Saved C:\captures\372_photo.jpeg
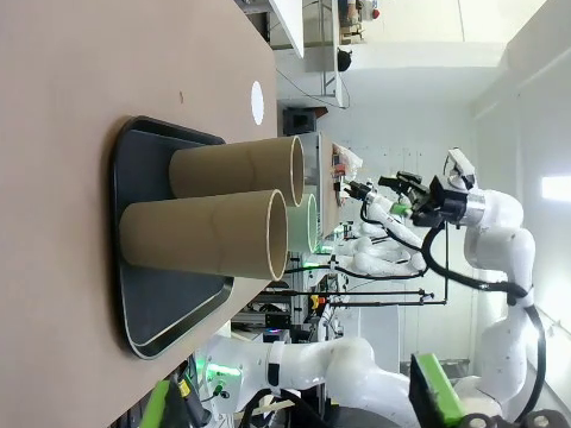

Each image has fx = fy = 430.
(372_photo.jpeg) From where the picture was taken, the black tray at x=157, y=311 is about 0.49 meters away.
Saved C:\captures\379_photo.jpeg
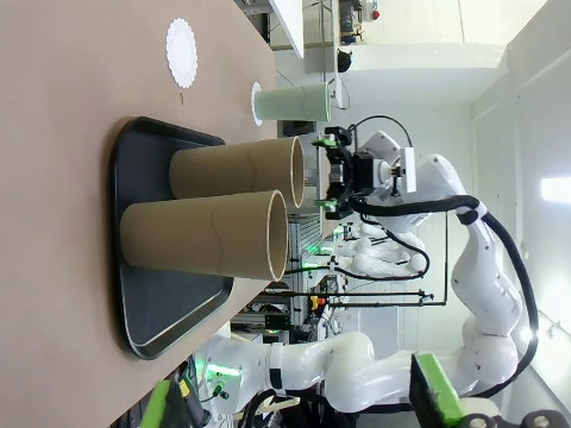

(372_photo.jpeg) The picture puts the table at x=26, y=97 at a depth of 0.28 meters.
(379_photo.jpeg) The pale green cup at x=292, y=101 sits 0.89 meters from the camera.
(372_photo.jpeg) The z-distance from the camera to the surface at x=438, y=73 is 3.76 meters.
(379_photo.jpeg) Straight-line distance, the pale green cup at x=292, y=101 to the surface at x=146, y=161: 0.49 meters.
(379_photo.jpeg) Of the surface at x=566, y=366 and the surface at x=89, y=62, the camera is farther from the surface at x=566, y=366.
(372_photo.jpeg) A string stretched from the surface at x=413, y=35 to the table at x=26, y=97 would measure 4.10 meters.
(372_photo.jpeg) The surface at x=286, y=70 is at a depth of 3.82 meters.
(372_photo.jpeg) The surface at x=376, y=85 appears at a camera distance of 4.09 meters.
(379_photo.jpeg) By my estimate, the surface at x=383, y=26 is 3.93 meters from the camera.
